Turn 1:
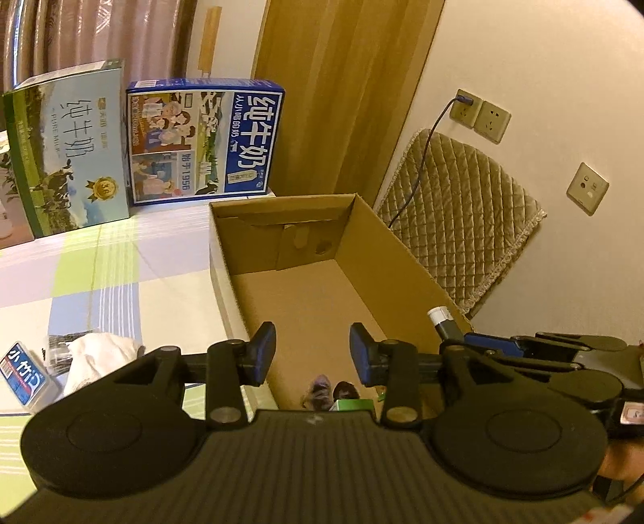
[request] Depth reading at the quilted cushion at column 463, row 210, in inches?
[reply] approximately 26.9 inches
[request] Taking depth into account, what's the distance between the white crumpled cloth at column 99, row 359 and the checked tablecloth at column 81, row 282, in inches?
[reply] approximately 7.0 inches
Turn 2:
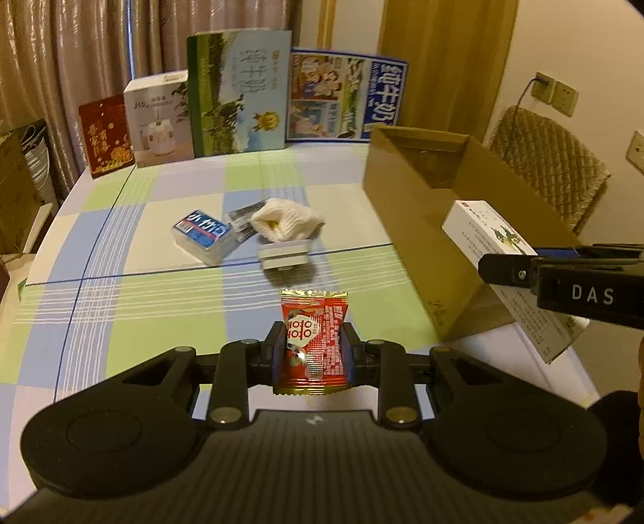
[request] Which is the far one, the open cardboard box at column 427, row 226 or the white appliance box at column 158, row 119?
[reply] the white appliance box
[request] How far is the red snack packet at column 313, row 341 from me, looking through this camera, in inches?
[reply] approximately 5.9 inches
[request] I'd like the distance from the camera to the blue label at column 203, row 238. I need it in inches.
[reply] approximately 15.0 inches
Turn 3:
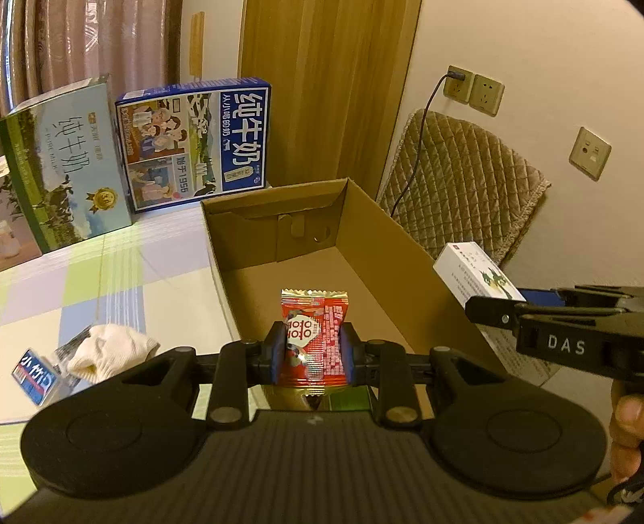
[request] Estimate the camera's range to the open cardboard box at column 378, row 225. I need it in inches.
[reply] approximately 15.3 inches
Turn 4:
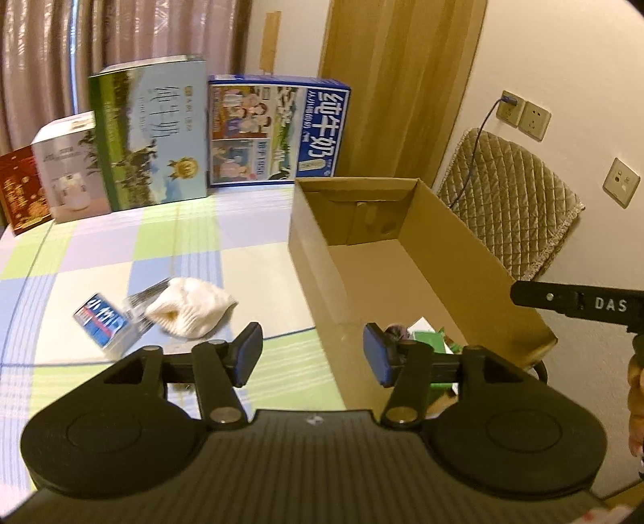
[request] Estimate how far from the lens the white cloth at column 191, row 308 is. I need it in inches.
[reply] approximately 12.4 inches
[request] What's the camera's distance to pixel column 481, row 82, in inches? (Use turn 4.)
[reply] approximately 27.7 inches
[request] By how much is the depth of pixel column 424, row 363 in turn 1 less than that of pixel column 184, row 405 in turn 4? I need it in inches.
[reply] 7.3 inches
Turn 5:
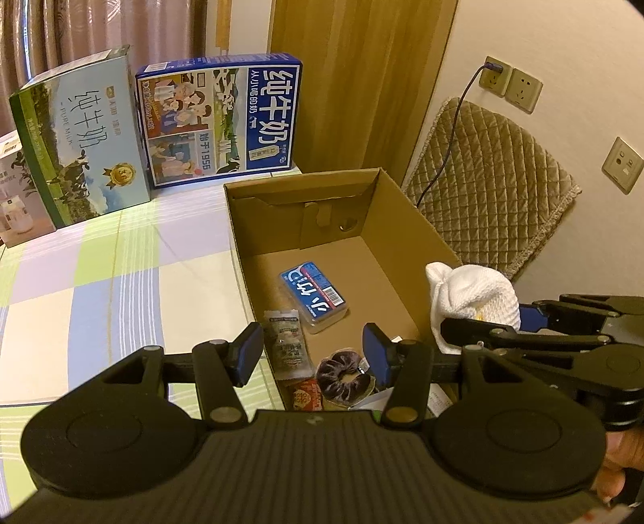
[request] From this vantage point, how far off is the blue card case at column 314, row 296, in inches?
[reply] approximately 14.2 inches
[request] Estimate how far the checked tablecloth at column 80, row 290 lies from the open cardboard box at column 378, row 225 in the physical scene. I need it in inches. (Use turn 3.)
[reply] approximately 18.1 inches
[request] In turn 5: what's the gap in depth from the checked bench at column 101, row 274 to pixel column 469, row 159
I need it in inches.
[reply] approximately 11.3 inches
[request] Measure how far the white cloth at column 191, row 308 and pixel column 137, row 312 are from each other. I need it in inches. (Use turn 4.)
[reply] approximately 3.4 inches
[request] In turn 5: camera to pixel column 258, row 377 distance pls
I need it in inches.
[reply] approximately 12.5 inches
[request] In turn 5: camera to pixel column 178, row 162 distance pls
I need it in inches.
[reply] approximately 19.4 inches
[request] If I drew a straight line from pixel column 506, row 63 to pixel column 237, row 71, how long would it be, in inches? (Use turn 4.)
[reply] approximately 44.1 inches
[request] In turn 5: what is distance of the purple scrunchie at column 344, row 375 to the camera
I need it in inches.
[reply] approximately 11.5 inches
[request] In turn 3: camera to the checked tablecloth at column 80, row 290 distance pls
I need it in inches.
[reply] approximately 14.3 inches
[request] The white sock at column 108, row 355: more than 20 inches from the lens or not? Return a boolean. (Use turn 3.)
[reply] false
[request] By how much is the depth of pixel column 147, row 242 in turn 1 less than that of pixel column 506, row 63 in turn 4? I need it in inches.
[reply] 6.2 inches
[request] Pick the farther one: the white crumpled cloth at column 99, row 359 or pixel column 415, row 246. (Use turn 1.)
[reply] pixel column 415, row 246
